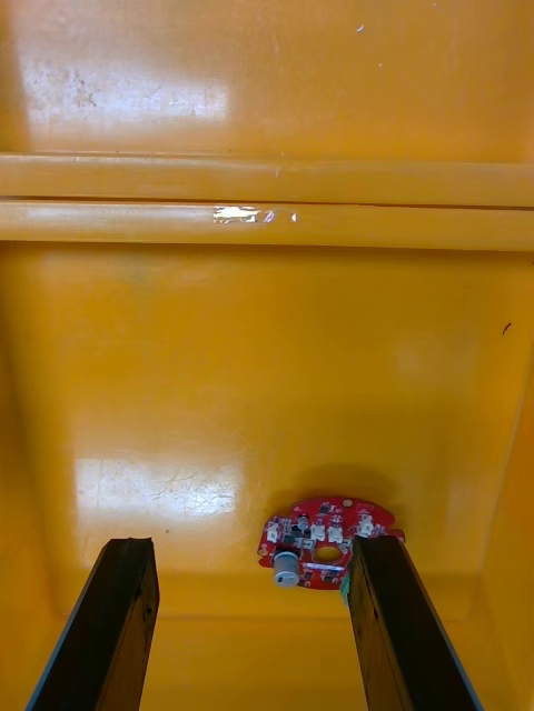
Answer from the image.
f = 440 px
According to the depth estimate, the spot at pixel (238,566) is 299 mm from the camera.
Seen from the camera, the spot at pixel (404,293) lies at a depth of 238 mm.
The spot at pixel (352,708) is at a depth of 269 mm.
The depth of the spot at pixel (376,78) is 205 mm.
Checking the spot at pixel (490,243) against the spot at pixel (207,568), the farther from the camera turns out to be the spot at pixel (207,568).
